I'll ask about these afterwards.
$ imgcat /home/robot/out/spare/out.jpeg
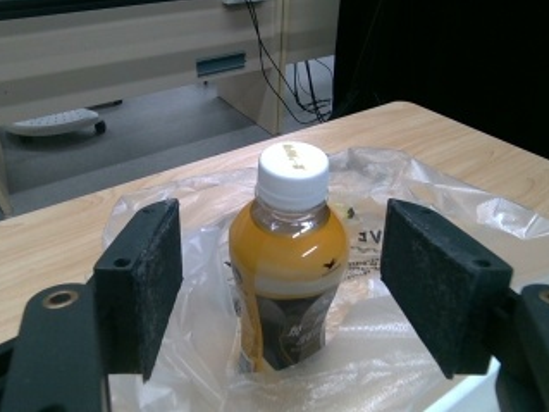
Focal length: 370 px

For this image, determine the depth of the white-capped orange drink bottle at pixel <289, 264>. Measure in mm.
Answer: The camera is 161 mm from the white-capped orange drink bottle at pixel <289, 264>.
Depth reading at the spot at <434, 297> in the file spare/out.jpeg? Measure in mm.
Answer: I'd say 82 mm.
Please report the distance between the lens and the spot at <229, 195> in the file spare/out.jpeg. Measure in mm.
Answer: That's 290 mm.
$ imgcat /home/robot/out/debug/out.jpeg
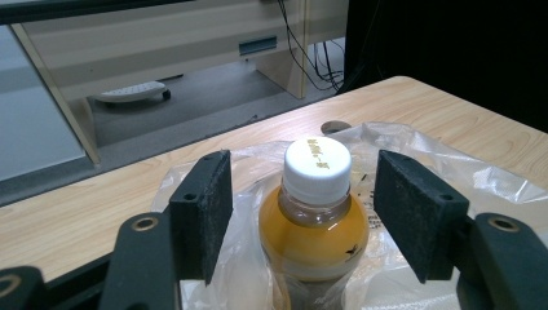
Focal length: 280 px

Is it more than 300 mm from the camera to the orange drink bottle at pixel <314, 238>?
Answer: no
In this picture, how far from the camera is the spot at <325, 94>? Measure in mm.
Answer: Roughly 1784 mm from the viewpoint.
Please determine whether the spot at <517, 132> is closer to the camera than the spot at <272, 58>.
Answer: yes
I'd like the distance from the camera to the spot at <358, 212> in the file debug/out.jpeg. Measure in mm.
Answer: Around 139 mm.
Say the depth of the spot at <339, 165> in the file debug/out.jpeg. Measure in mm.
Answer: Close to 118 mm.
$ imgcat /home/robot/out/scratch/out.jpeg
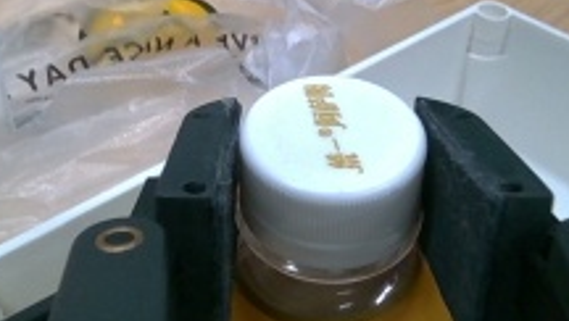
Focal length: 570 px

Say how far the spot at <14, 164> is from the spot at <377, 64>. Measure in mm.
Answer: It comes to 161 mm.
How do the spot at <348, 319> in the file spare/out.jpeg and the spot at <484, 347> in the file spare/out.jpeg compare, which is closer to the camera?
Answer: The spot at <484, 347> in the file spare/out.jpeg sits closer.
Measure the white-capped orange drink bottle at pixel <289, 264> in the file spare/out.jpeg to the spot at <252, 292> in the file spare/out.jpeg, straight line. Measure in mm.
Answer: The distance is about 26 mm.
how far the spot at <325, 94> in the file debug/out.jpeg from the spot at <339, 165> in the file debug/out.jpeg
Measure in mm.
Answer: Around 1736 mm.
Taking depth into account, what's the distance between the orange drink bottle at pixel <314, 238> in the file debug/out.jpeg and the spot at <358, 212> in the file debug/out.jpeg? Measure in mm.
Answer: Somewhere around 28 mm.
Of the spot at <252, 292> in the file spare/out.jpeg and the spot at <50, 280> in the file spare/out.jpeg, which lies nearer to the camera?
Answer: The spot at <252, 292> in the file spare/out.jpeg.
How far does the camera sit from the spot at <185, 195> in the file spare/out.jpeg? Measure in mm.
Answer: 283 mm or so.
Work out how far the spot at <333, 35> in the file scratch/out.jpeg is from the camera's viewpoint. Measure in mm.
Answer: It's about 344 mm away.
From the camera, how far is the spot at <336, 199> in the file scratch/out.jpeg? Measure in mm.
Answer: It's roughly 78 mm from the lens.
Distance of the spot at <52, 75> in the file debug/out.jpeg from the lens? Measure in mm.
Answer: It's roughly 1072 mm from the lens.
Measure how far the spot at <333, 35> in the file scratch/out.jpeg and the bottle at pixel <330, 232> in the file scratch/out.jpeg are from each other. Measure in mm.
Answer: The distance is about 279 mm.
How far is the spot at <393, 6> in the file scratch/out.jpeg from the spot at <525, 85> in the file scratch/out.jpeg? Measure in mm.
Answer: I'd say 83 mm.
